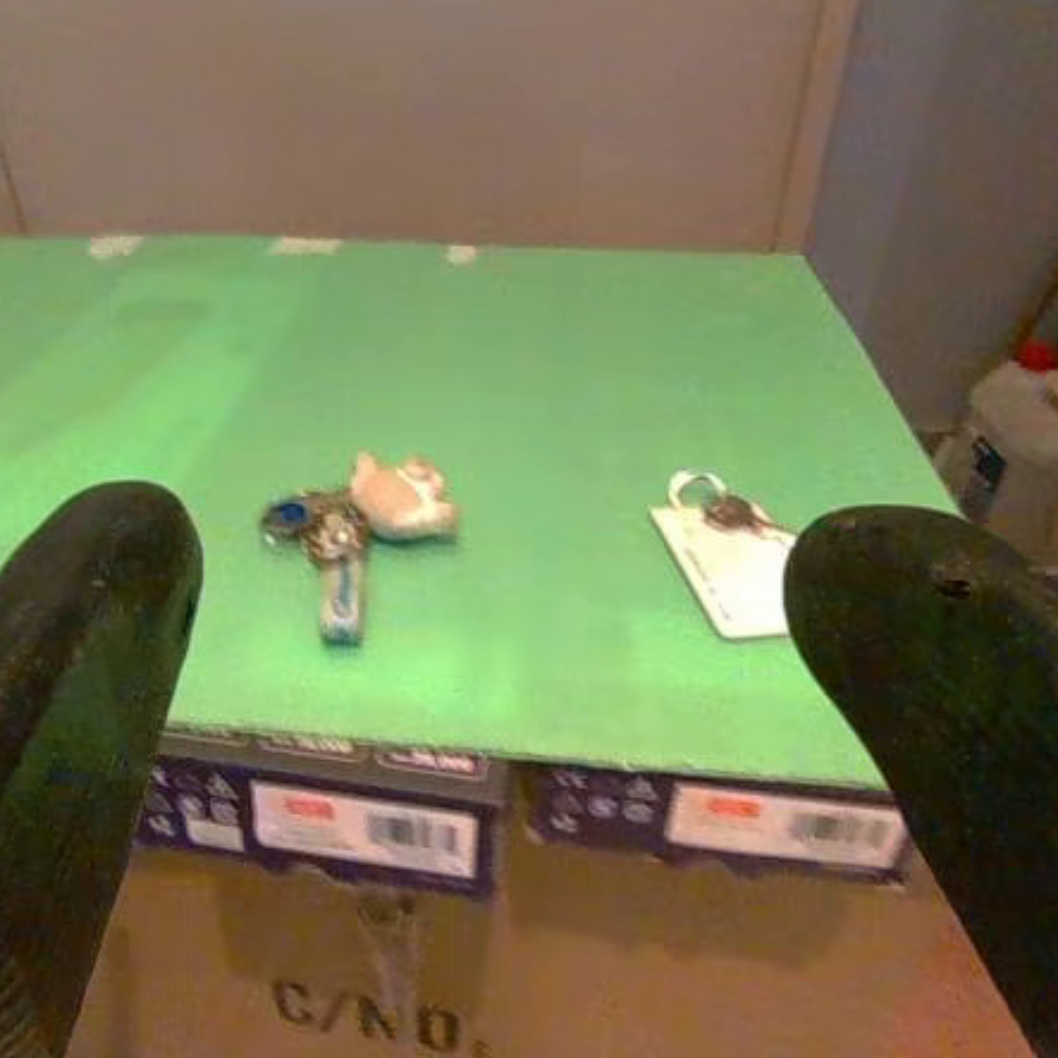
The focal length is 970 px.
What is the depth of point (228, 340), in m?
0.605
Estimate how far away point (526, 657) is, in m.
0.355
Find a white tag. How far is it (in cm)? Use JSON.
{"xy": [357, 829], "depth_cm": 31.2}
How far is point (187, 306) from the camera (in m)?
0.657
